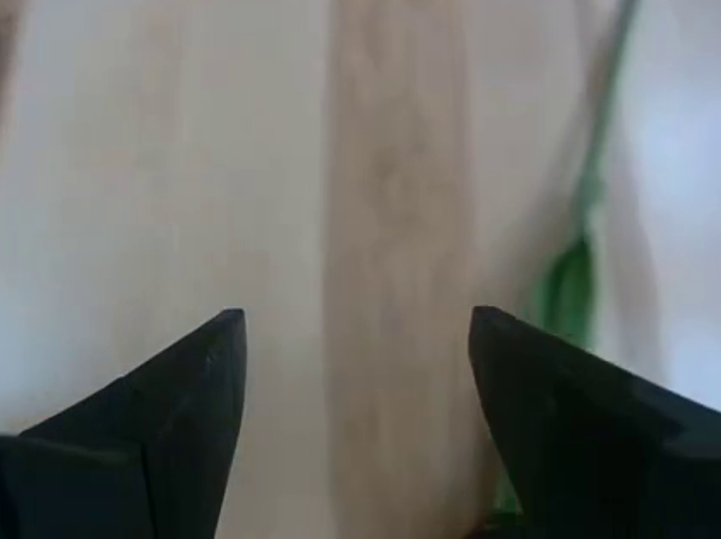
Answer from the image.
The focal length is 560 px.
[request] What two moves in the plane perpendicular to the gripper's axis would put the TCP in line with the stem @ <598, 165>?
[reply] Right by 84 millimetres / up by 15 millimetres.
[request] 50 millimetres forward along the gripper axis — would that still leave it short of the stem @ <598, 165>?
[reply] Yes.
